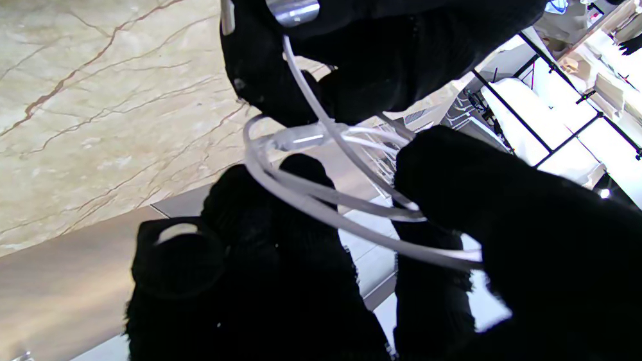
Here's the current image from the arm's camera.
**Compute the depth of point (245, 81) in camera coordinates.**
12.4 cm.

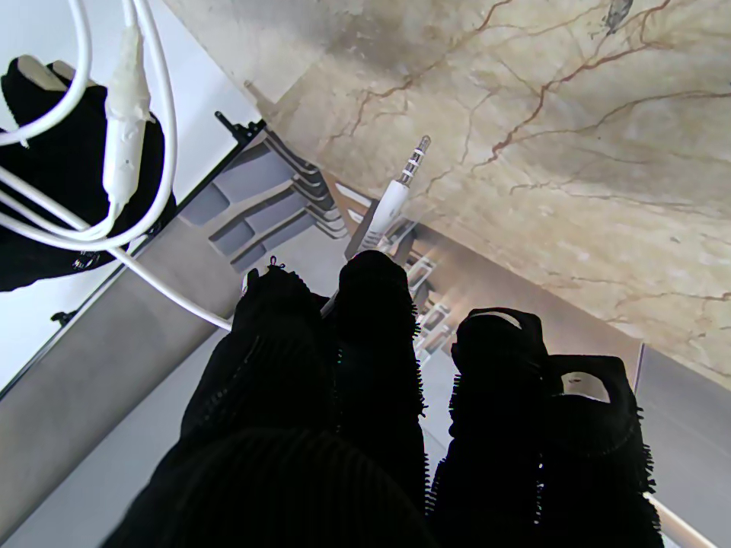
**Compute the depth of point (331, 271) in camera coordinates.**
73.4 cm.

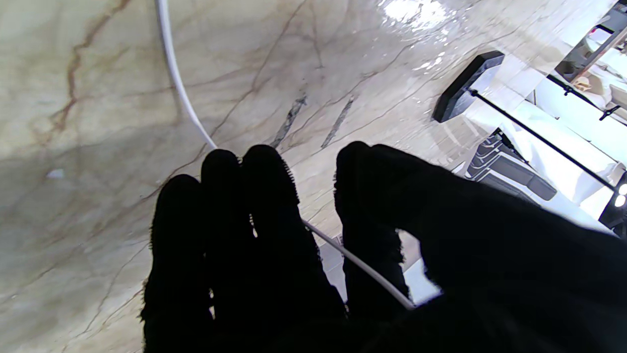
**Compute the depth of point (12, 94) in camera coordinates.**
8.0 cm.

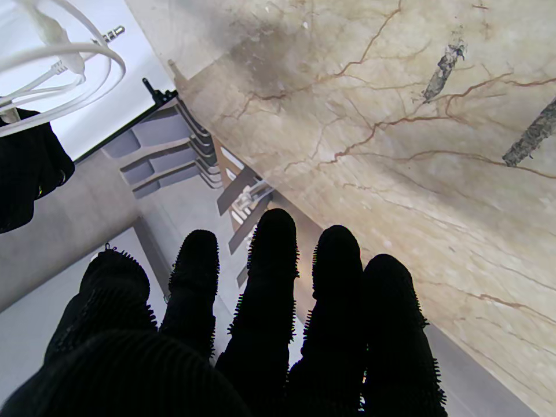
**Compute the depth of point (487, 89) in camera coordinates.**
16.9 cm.

